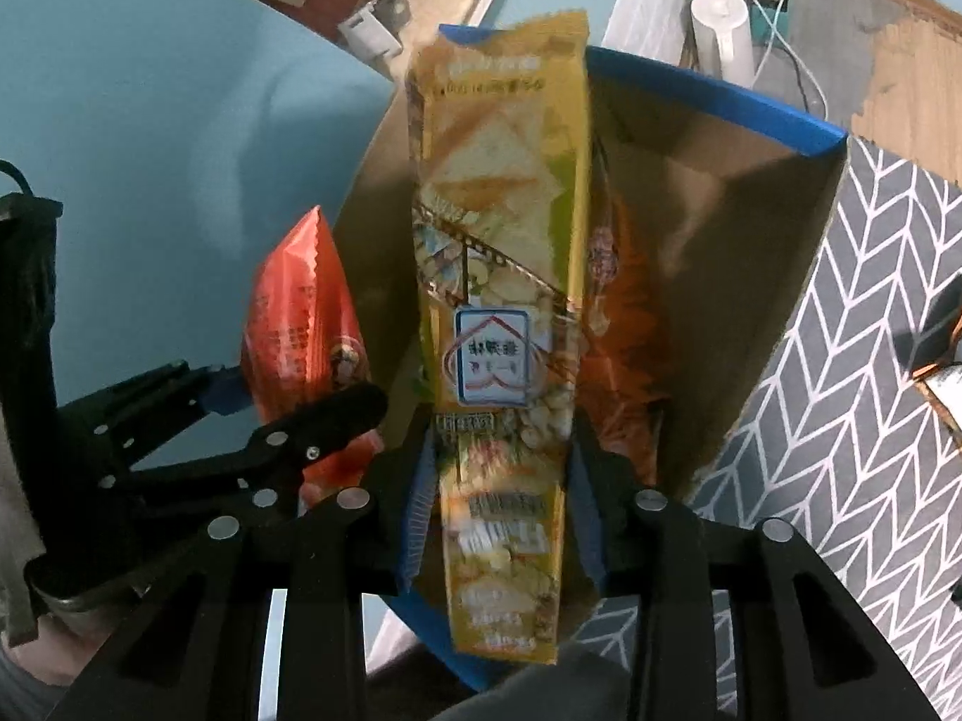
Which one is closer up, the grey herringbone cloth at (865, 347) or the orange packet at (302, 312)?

orange packet

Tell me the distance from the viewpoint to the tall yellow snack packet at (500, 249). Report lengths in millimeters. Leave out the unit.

87

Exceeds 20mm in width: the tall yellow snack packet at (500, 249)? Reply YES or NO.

YES.

